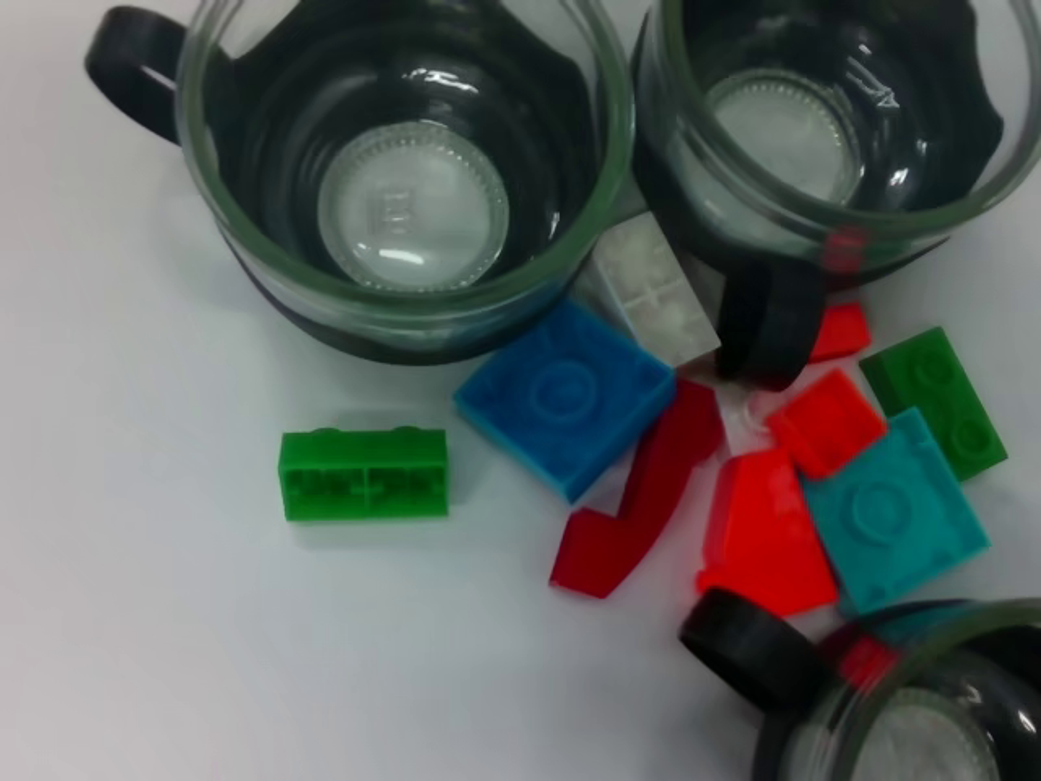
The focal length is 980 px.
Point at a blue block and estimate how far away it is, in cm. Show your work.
Position in the image: (565, 396)
Edge pixels: (514, 456), (616, 331)
Apparent size = √((616 − 514)² + (456 − 331)²) = 161 px
Physical size ≈ 3.3 cm
Distance from the camera = focal length × physical size / apparent size = 980 × 3.3 / 161 = 20.1 cm
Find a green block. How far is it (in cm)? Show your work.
Position in the image: (361, 472)
Edge pixels: (280, 475), (446, 472)
Apparent size = √((446 − 280)² + (475 − 472)²) = 166 px
Physical size ≈ 3.1 cm
Distance from the camera = focal length × physical size / apparent size = 980 × 3.1 / 166 = 18.3 cm
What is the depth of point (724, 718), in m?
0.199
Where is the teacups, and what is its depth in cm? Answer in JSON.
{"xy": [409, 181], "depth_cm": 21.4}
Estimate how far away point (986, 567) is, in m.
0.212
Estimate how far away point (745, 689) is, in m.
0.191
